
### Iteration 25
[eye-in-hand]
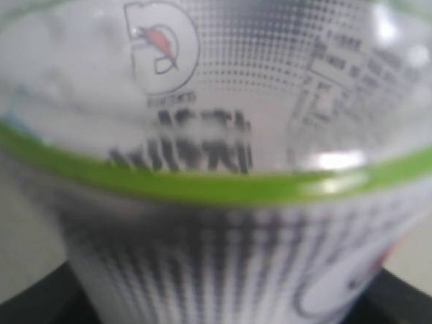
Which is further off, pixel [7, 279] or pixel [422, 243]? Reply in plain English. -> Measured from the camera, the farther of pixel [7, 279] and pixel [422, 243] is pixel [422, 243].
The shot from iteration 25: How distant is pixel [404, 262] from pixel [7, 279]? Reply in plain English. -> A straight line from pixel [7, 279] to pixel [404, 262] would be 0.254 m long.
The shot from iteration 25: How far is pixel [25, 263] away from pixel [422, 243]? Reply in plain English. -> The vector from pixel [25, 263] to pixel [422, 243] has a length of 0.277 m.

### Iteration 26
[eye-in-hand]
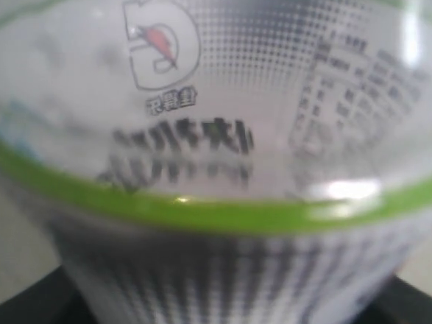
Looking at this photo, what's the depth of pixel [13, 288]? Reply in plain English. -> Pixel [13, 288] is at a depth of 0.176 m.
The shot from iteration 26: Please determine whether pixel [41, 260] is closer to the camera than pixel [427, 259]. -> Yes
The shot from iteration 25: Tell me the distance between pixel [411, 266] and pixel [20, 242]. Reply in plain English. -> The segment joining pixel [411, 266] and pixel [20, 242] has a length of 0.256 m.
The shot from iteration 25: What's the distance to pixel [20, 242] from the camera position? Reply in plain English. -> The distance between the lens and pixel [20, 242] is 0.191 m.
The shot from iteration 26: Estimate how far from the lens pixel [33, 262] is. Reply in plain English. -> As far as I can tell, pixel [33, 262] is 0.186 m from the camera.
